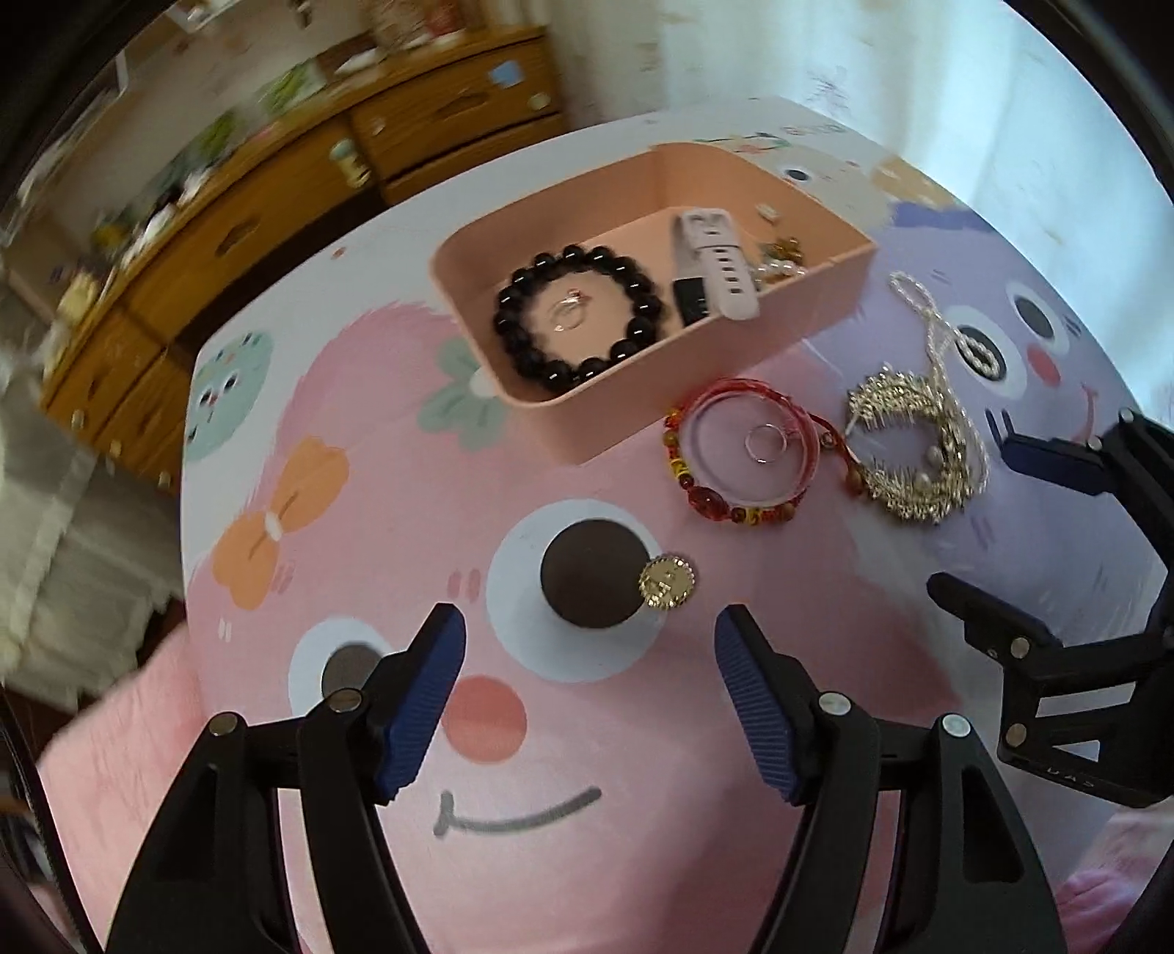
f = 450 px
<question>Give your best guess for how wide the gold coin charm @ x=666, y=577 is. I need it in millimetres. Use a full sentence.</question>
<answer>The real-world width of the gold coin charm @ x=666, y=577 is close to 20 mm.</answer>
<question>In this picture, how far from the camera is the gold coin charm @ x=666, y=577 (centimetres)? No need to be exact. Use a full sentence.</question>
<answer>The distance from the camera to the gold coin charm @ x=666, y=577 is 16 cm.</answer>
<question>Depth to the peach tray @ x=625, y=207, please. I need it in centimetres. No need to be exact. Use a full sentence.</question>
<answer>The peach tray @ x=625, y=207 sits 22 cm from the camera.</answer>
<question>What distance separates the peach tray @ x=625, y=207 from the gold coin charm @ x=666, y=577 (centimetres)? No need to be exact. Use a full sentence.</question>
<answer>Taking depth into account, the peach tray @ x=625, y=207 and the gold coin charm @ x=666, y=577 are 21 cm apart.</answer>
